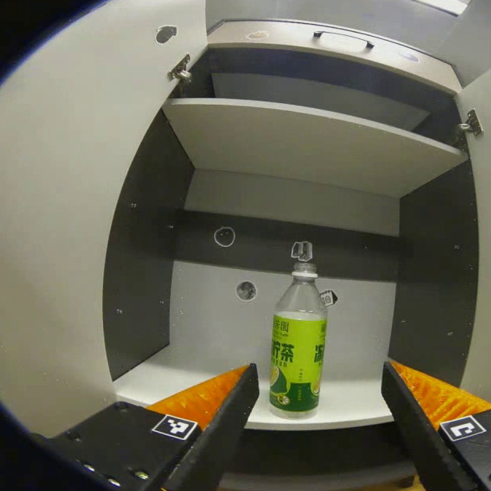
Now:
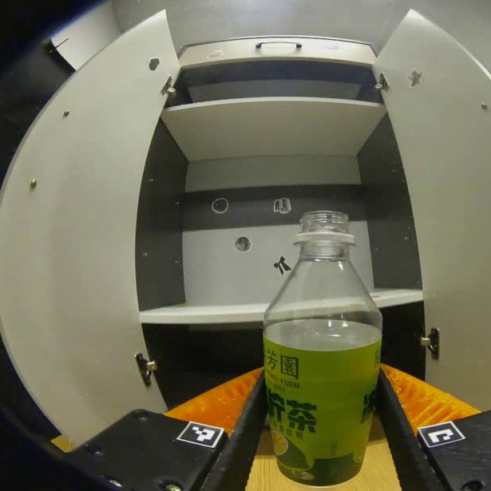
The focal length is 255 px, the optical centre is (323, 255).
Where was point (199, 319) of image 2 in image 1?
hidden
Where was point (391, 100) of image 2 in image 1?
[481, 151]
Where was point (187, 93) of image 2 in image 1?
[209, 81]
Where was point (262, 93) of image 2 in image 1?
[305, 97]
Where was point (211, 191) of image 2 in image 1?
[217, 214]
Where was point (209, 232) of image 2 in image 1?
[207, 267]
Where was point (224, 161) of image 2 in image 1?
[240, 178]
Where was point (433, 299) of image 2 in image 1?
hidden
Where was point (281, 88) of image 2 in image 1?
[332, 95]
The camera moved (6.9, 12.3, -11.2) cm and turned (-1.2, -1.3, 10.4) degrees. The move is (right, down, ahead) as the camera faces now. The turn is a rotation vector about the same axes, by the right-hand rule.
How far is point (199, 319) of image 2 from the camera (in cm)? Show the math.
Match in image 1: hidden, so can't triangulate
Depth: about 30.2 cm
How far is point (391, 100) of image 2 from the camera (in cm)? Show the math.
Match in image 1: (481, 151)
Lens distortion: too large to triangulate
Depth: about 40.1 cm
